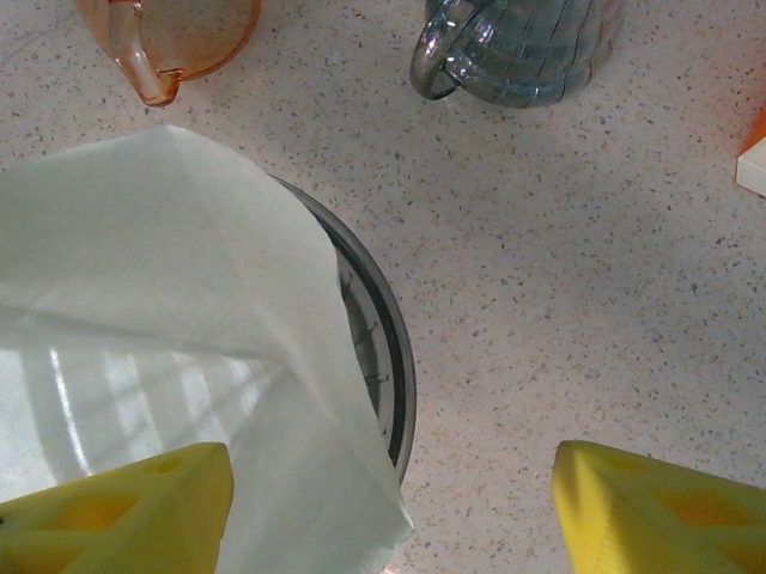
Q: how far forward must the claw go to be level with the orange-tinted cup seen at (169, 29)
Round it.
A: 26 cm.
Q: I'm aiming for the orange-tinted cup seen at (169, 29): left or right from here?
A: Left.
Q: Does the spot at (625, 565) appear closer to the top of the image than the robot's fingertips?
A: No.
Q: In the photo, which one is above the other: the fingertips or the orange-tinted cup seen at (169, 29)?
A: The orange-tinted cup seen at (169, 29).
